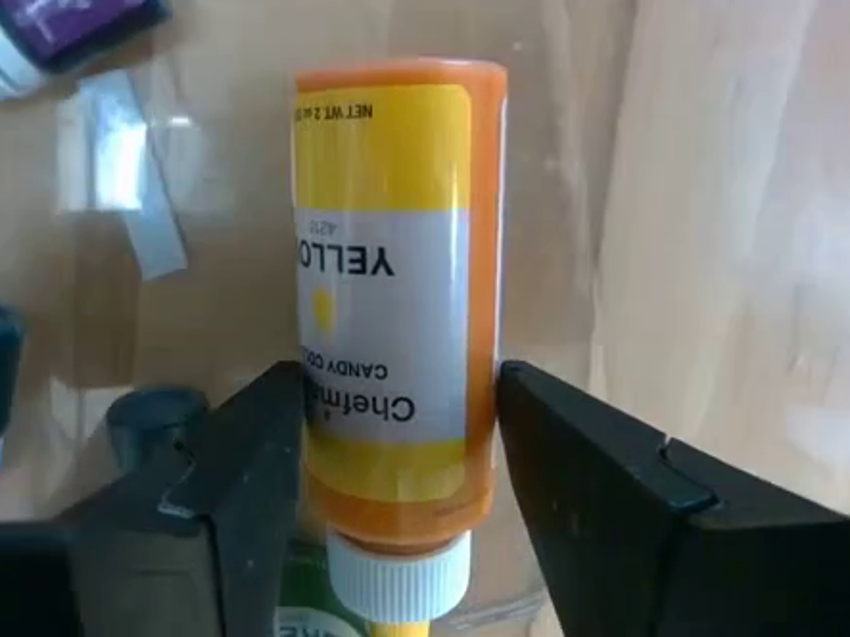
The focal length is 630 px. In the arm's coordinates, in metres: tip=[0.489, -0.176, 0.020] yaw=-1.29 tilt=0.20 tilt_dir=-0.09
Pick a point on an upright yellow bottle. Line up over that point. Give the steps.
Upright yellow bottle: at (392, 275)
Going straight down, the gripper lands at: (414, 397)
Gap right in the image ≈ -0.006 m
Gap up in the image ≈ 0.024 m
Image right, in the arm's axes = (cos(yaw), sin(yaw)) = (cos(-1.29), sin(-1.29)) = (0.277, -0.961)
Image up, in the arm's axes = (-sin(yaw), cos(yaw)) = (0.961, 0.277)
Move = gap right × image right + gap up × image up = -0.006 × (0.277, -0.961) + 0.024 × (0.961, 0.277) = (0.021, 0.012) m
New position = tip + move = (0.489, -0.176) + (0.021, 0.012) = (0.510, -0.164) m
Distance to move = √(0.021² + 0.012²) = 0.024 m
Lined up already (within 0.02 m)? 0.024 ≥ 0.02, so no
